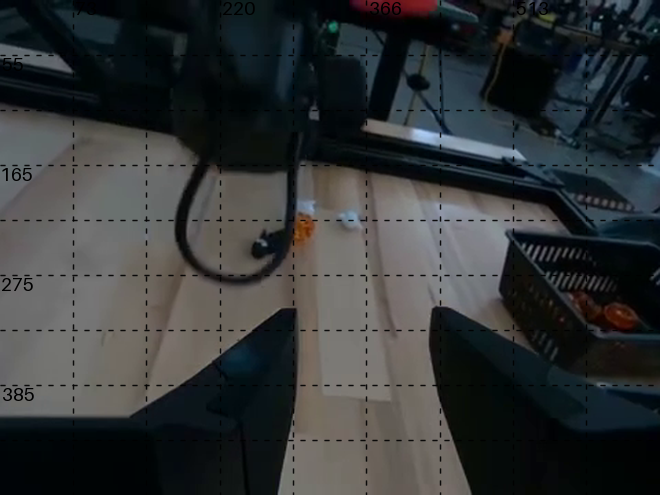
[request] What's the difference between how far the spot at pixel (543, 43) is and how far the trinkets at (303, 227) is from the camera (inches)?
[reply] 133.3
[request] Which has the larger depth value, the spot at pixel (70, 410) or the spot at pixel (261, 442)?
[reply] spot at pixel (70, 410)
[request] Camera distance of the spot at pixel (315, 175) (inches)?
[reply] 18.6
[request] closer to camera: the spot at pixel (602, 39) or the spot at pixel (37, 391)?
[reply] spot at pixel (37, 391)
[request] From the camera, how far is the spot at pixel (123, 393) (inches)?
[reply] 8.7
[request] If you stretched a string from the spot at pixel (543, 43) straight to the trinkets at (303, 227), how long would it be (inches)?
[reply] 165.7
